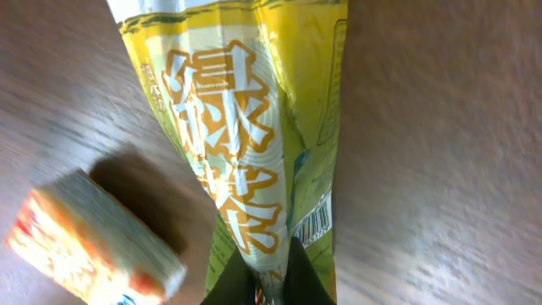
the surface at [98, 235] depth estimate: 12.1 centimetres
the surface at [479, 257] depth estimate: 11.4 centimetres
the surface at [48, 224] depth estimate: 11.9 centimetres
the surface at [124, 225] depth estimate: 13.1 centimetres
